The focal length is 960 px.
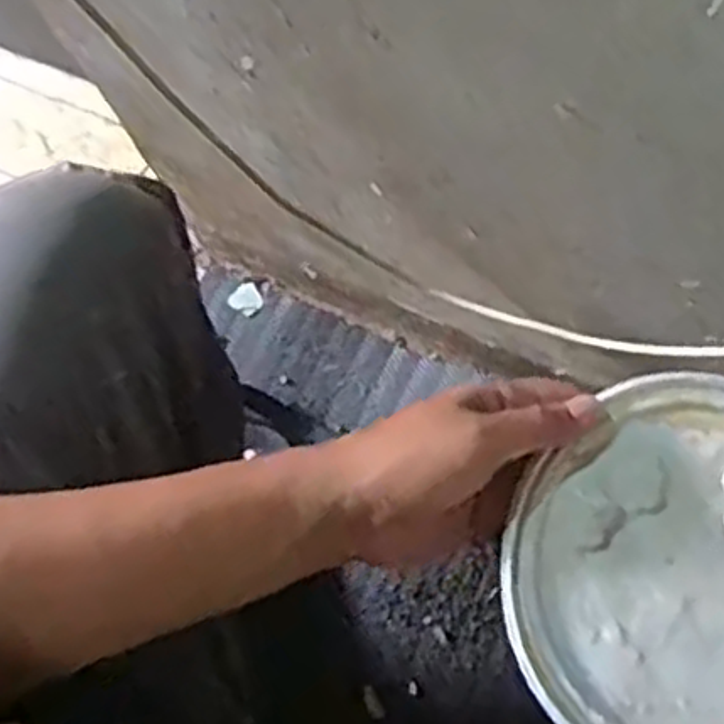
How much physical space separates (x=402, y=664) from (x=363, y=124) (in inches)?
18.31

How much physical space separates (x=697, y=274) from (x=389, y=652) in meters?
0.45

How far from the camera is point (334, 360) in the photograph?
3.048ft

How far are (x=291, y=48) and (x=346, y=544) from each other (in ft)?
0.85

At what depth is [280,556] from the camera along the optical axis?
1.508ft

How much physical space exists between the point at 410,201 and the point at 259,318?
0.35 meters

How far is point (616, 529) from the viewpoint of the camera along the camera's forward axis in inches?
18.15

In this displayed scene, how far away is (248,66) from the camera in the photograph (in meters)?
0.56

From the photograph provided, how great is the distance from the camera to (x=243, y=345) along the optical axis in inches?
37.43

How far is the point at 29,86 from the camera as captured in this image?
108.2 cm

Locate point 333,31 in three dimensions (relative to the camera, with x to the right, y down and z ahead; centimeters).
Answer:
(-1.5, -16.9, 48.2)

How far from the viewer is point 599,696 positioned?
1.471ft

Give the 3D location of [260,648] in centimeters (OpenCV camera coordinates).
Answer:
(-7.2, 22.1, 84.2)

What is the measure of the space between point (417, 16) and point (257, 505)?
0.23 metres

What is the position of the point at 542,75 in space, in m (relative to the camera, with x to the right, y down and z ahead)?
(0.083, -0.133, 0.426)

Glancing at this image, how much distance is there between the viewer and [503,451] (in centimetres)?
44.7

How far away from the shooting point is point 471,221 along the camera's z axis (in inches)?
24.81
